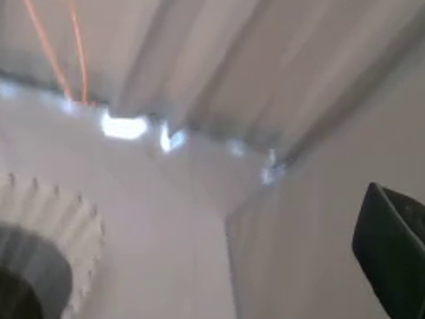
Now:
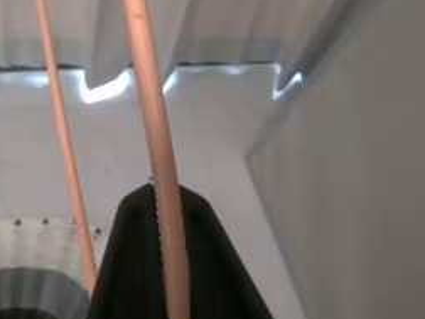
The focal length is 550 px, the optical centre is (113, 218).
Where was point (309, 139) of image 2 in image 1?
[281, 213]
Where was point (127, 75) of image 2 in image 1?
[143, 122]
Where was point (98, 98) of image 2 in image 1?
[116, 134]
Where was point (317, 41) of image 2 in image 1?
[309, 143]
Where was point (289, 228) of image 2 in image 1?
[246, 285]
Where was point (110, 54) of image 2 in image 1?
[135, 101]
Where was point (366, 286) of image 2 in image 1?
out of view
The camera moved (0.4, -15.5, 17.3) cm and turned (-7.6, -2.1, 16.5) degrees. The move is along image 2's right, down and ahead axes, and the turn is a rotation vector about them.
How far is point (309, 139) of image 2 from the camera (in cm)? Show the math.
Same point in image 1: (281, 213)
Lens distortion: small
With the camera's turn undone = (281, 213) rotated by (7.6, 2.1, -16.5) degrees = (287, 88)
Parallax in y = 88 − 139 = -51 px
Pixels from centre = 88 − 218 = -130 px
Depth = (focal length × move down − pixels from centre × move ahead) ÷ parallax = (550 × (-15.5) − (-130) × 17.3) ÷ (-51) = (-8525 − (-2249)) ÷ (-51) = -6276 ÷ (-51) = 123.1 cm
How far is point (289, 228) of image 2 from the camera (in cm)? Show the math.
Same point in image 1: (246, 285)
Lens distortion: small
With the camera's turn undone = (246, 285) rotated by (7.6, 2.1, -16.5) degrees = (270, 169)
Parallax in y = 169 − 228 = -59 px
Pixels from centre = 169 − 218 = -49 px
Depth = (focal length × move down − pixels from centre × move ahead) ÷ parallax = (550 × (-15.5) − (-49) × 17.3) ÷ (-59) = (-8525 − (-847.7)) ÷ (-59) = -7677.3 ÷ (-59) = 130.1 cm
